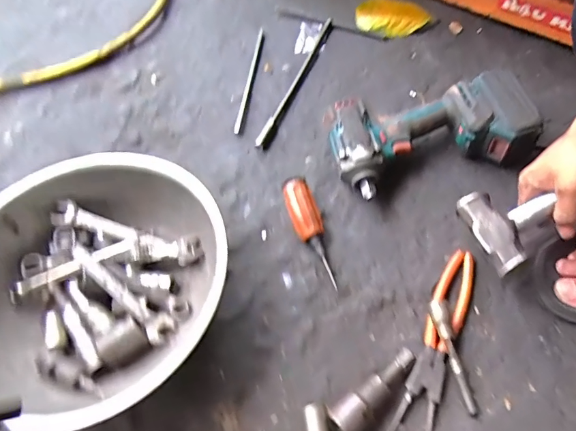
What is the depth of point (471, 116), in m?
0.522
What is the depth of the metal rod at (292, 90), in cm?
66.3
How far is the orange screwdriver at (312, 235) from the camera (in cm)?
51.2
